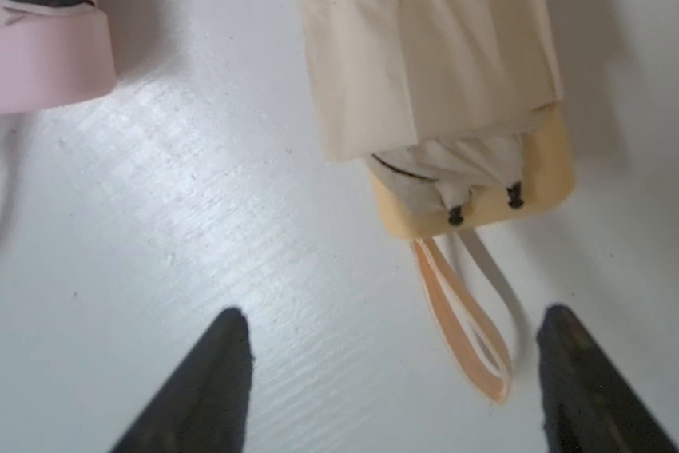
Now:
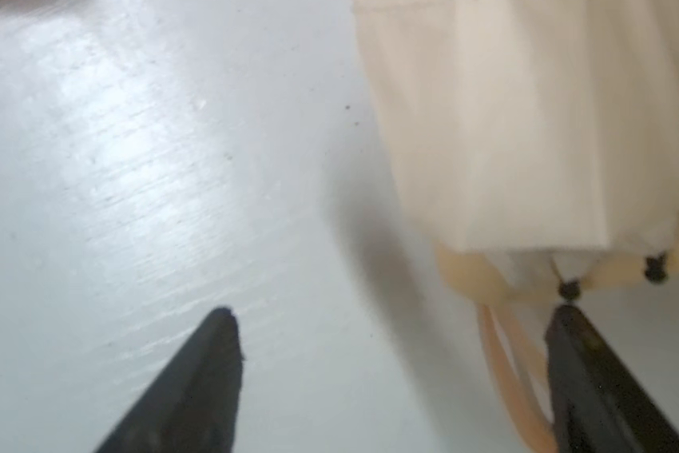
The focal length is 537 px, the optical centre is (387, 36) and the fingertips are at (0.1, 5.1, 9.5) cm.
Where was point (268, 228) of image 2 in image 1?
[328, 200]
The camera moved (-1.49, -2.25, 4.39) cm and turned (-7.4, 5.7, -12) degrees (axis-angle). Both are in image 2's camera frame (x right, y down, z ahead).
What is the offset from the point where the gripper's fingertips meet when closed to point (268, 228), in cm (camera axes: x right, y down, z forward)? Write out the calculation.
Same point in image 1: (328, 200)
Lens distortion: small
Corrected for the turn = (328, 200) rotated by (7.4, -5.7, 12) degrees = (250, 108)
Parallax in y = 108 - 228 = -120 px
Pixels from centre = 108 - 36 = 72 px
Depth = (focal length * move down - pixels from centre * move ahead) / parallax = (537 * (-2.25) - 72 * 4.39) / (-120) = (-1208.25 - 316.08) / (-120) = -1524.33 / (-120) = 12.7 cm
Right of the camera ≈ -2.9 cm
Down from the camera ≈ 4.3 cm
Offset = (right, down, depth) - fingertips = (-2.9, 4.3, 12.7) - (0.1, 5.1, 9.5) = (-3.0, -0.8, 3.2) cm
Would the fingertips close on that exact spot? no
